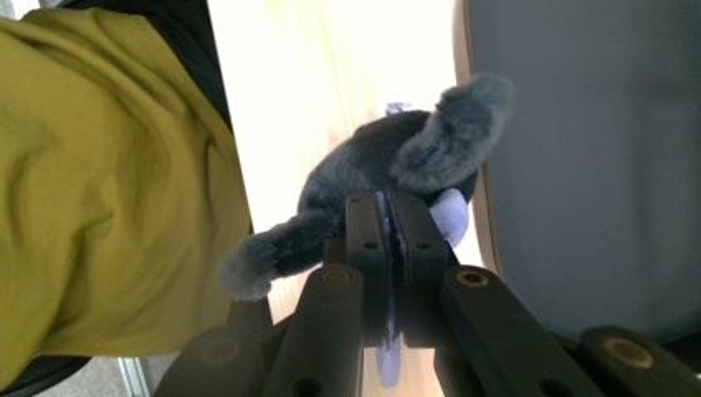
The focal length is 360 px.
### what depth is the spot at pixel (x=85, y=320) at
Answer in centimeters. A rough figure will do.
32

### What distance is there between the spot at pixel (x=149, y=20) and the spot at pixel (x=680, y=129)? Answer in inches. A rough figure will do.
17

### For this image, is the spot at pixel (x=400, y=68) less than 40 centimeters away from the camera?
Yep.

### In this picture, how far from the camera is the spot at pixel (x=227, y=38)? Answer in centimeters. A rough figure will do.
25

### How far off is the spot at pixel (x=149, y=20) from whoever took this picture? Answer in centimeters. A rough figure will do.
34

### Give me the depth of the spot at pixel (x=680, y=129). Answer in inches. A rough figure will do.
8

